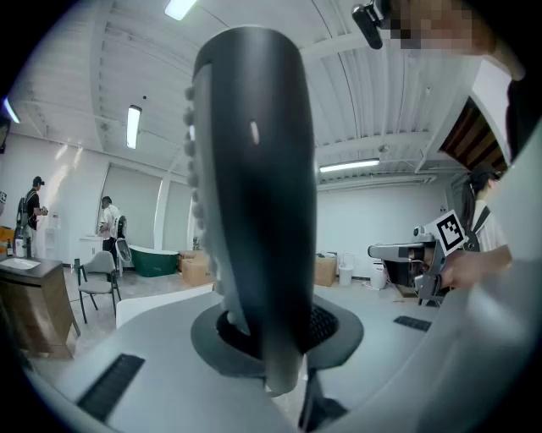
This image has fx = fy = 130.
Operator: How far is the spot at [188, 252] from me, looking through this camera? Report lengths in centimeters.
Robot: 291.1cm
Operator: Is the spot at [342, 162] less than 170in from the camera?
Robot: Yes
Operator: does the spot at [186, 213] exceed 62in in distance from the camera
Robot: Yes
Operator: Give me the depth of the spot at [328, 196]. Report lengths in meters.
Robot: 3.737m
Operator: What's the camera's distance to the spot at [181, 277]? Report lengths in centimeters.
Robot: 245.5cm
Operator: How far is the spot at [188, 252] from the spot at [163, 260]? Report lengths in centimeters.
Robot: 66.4cm
